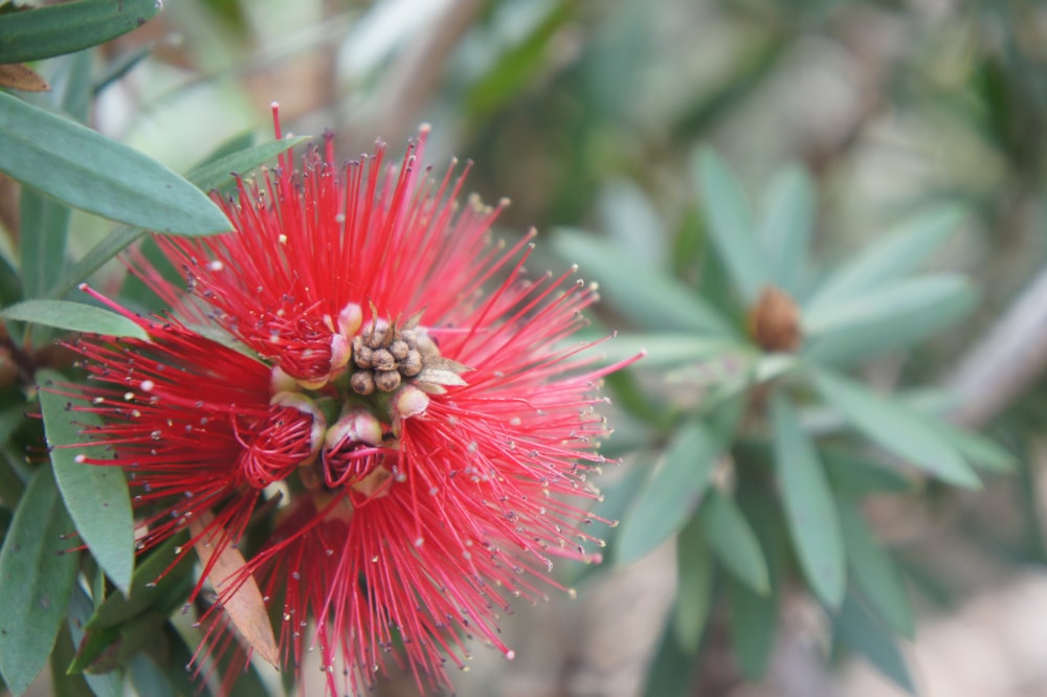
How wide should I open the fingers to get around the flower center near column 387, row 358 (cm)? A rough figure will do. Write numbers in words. one centimetre
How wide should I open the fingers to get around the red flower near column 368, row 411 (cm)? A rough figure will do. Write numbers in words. six centimetres
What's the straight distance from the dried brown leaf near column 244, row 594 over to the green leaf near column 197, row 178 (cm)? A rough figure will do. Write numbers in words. five centimetres
